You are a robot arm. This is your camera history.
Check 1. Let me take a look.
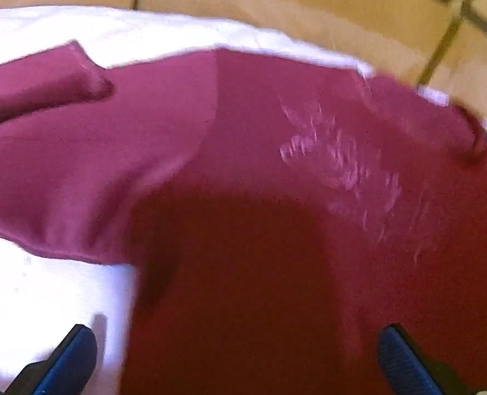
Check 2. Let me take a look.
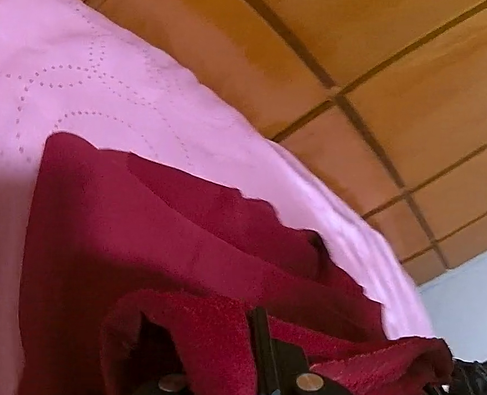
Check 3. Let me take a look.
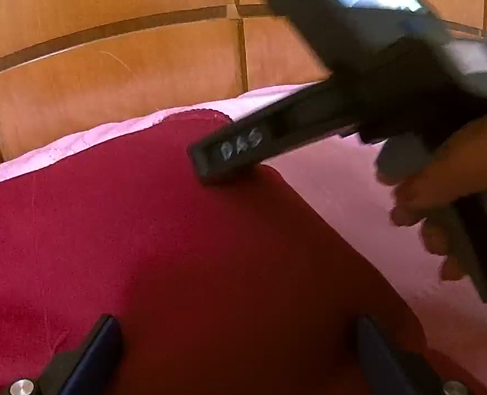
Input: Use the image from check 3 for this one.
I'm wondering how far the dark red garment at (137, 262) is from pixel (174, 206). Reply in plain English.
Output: That's roughly 0.033 metres.
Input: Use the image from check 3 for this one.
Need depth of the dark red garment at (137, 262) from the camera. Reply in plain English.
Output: It's roughly 0.137 metres from the lens.
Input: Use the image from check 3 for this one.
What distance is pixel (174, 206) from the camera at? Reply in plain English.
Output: It's 0.158 metres away.
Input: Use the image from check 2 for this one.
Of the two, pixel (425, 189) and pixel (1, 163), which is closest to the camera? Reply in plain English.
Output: Pixel (1, 163) is closer to the camera.
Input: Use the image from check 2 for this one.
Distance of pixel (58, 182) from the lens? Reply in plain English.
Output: That's 0.170 metres.
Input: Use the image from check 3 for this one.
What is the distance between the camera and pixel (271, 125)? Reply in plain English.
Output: Roughly 0.121 metres from the viewpoint.
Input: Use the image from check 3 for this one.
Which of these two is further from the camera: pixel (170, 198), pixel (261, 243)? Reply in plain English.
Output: Farther: pixel (170, 198)
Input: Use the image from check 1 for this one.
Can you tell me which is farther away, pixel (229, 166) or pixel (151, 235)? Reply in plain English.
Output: Pixel (229, 166) is farther.
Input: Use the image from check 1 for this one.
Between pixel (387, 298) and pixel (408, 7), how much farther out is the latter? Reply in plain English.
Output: Close to 0.217 metres.
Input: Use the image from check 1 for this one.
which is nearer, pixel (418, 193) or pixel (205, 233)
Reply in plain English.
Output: Should be pixel (205, 233).
